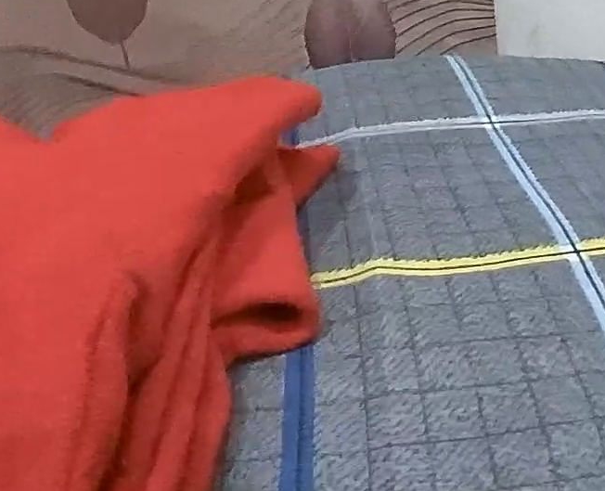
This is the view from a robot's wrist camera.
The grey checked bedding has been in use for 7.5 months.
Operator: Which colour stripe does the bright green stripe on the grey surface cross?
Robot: It's yellow, not green; it crosses a light blue one.
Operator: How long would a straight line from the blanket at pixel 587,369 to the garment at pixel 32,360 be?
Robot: 0.159 m.
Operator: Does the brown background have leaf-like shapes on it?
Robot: Yes, it does.
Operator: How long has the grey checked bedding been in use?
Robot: It has been in use for 7.5 months.
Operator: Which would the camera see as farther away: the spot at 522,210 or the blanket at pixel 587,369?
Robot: The spot at 522,210.
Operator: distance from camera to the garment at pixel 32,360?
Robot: 0.140 m.
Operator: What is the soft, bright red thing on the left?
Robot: A crumpled piece of cloth.
